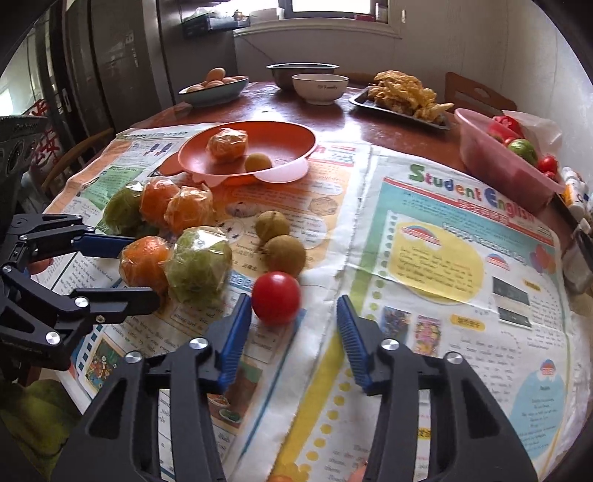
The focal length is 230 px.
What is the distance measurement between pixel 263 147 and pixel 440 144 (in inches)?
11.22

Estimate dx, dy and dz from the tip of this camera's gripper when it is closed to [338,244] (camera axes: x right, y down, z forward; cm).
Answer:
(3.1, -3.7, 3.1)

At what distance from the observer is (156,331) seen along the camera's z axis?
0.393 ft

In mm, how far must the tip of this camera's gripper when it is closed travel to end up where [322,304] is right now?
16

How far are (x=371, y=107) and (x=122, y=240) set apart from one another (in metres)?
0.414

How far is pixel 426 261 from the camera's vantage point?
0.484ft

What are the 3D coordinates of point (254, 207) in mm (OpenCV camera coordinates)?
(-33, -32, 188)

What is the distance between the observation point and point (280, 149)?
24.8 centimetres

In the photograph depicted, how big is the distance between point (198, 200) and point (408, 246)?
6.24 inches

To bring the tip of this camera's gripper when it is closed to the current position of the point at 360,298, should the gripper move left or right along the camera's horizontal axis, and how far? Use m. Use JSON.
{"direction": "right", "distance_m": 0.040}

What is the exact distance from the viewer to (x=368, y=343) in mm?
80

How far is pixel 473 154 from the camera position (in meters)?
0.211

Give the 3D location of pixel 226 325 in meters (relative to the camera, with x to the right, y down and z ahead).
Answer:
(-0.029, 0.034, 0.090)

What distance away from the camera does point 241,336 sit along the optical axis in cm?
9.4

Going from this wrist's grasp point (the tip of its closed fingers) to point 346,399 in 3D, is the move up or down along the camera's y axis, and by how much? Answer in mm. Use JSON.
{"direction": "down", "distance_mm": 44}

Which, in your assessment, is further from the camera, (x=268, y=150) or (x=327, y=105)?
(x=327, y=105)

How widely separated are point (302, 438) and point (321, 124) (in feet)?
1.220

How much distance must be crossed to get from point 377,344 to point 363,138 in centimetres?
28.3

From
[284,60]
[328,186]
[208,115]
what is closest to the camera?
[328,186]

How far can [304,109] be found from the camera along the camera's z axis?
37.6 centimetres

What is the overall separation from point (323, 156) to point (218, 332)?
8.54 inches

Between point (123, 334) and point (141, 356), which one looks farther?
point (123, 334)

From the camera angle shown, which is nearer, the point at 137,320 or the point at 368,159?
the point at 137,320

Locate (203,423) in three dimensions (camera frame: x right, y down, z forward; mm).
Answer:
(-25, 49, 44)

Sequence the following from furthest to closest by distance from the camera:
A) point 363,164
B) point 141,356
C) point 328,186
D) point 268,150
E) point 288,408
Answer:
point 268,150, point 363,164, point 328,186, point 288,408, point 141,356

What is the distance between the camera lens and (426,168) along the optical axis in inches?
8.68

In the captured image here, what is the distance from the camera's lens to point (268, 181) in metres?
0.171
